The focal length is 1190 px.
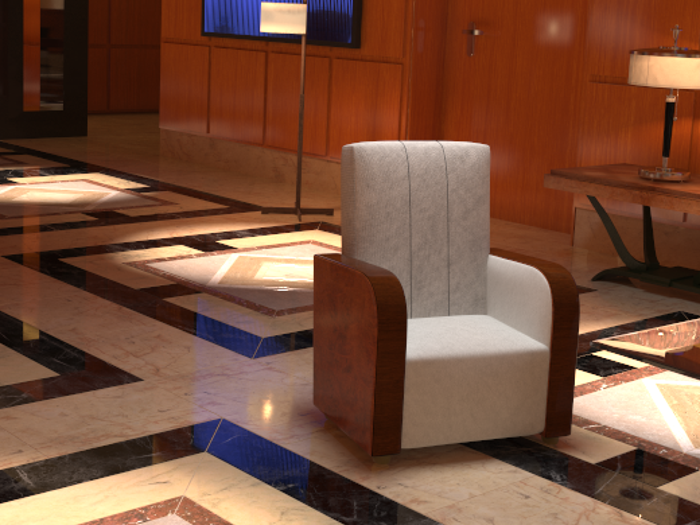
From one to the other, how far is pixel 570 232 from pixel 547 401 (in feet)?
13.6

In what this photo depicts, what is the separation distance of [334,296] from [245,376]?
0.82m

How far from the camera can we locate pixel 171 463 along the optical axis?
3.73 metres

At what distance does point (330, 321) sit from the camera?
401 cm

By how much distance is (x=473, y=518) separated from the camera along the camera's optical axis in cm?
343

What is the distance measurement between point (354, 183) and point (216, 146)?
21.2 ft

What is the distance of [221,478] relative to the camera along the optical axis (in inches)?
143

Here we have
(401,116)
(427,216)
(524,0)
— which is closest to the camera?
(427,216)

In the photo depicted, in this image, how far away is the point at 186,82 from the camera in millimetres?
10515

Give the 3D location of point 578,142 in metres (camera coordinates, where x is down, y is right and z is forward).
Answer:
(-0.75, 1.43, 7.42)

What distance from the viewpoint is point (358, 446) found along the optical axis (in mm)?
3950

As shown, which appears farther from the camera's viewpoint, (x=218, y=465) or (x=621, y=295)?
(x=621, y=295)

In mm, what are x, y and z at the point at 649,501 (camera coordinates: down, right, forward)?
(714, 898, 3609)

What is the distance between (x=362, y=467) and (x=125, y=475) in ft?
2.39

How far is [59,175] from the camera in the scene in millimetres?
9510

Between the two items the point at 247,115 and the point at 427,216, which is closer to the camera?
the point at 427,216

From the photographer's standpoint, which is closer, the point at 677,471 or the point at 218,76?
the point at 677,471

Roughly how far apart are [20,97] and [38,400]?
26.3 feet

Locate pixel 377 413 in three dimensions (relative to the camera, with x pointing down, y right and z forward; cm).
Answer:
(47, 9, 372)

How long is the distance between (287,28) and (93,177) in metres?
2.61

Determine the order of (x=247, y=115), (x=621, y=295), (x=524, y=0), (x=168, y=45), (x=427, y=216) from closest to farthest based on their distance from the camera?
(x=427, y=216), (x=621, y=295), (x=524, y=0), (x=247, y=115), (x=168, y=45)

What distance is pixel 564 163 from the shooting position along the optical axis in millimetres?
7930

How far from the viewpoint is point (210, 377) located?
4.59 metres
